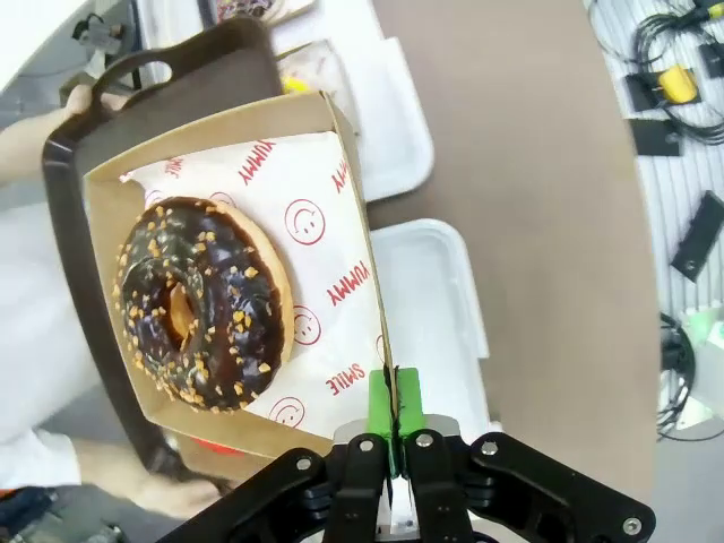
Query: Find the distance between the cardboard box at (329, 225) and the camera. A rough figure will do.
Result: Approximately 15 centimeters.
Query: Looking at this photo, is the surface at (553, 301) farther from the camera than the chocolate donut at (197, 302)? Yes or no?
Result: Yes.
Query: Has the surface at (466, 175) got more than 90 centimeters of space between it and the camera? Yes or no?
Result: No.
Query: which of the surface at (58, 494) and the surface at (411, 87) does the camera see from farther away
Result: The surface at (58, 494).
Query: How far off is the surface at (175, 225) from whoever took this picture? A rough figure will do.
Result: Approximately 15 centimeters.
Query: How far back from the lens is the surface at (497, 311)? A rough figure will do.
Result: Approximately 49 centimeters.
